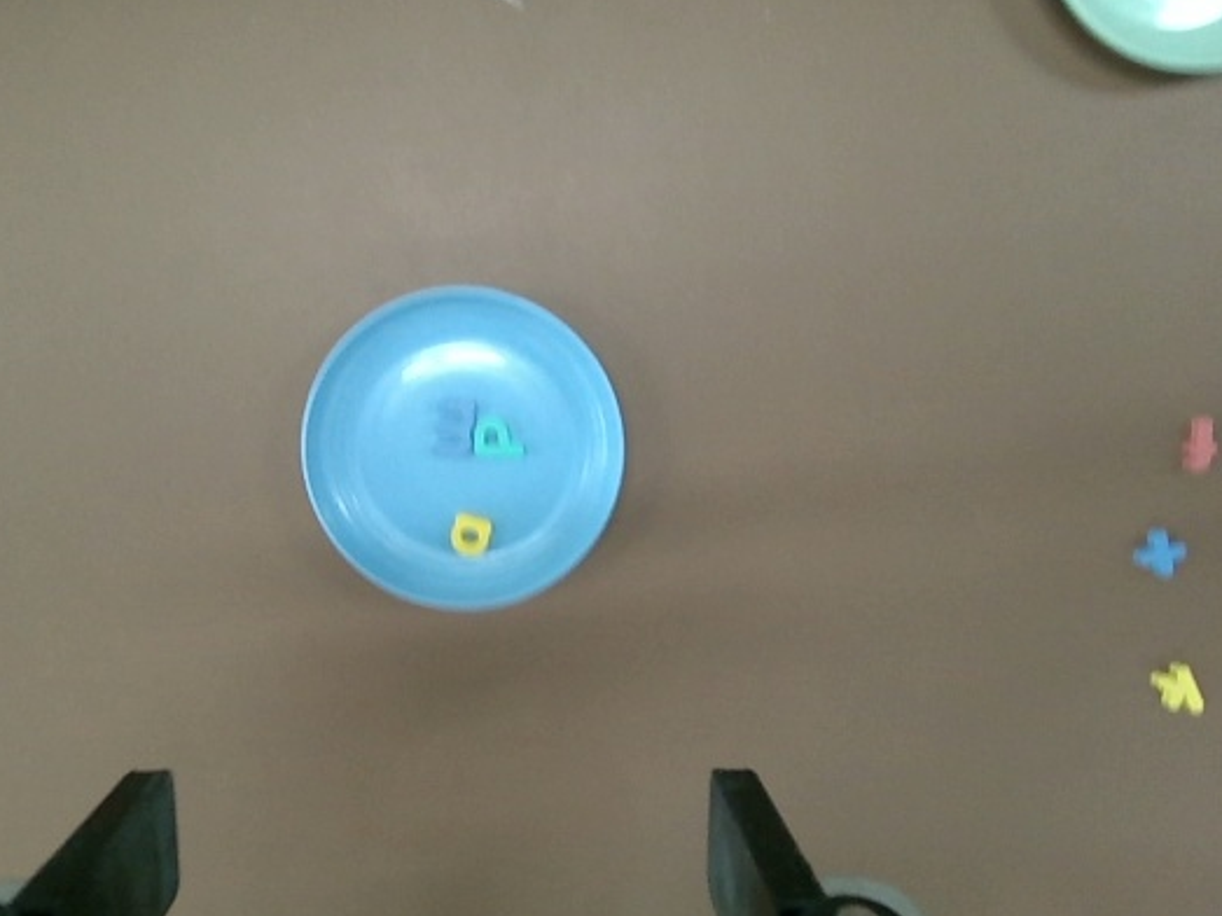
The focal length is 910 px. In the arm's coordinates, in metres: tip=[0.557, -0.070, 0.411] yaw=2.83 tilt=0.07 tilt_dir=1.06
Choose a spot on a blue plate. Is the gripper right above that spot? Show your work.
Blue plate: at (461, 414)
Where the gripper would land: (495, 445)
Offset right in the image ≈ -0.021 m
Offset up in the image ≈ 0.020 m
Image right, in the arm's axes = (cos(yaw), sin(yaw)) = (cos(2.83), sin(2.83)) = (-0.952, 0.307)
Image up, in the arm's axes = (-sin(yaw), cos(yaw)) = (-0.307, -0.952)
Move = offset right * image right + offset up * image up = -0.021 * (-0.952, 0.307) + 0.020 * (-0.307, -0.952) = (0.014, -0.025) m
New position = tip + move = (0.557, -0.070) + (0.014, -0.025) = (0.571, -0.095) m
Length of the move = sqrt(0.014^2 + (-0.025)^2) = 0.029 m
Lined up (within 0.02 m)? 0.029 >= 0.02, so no
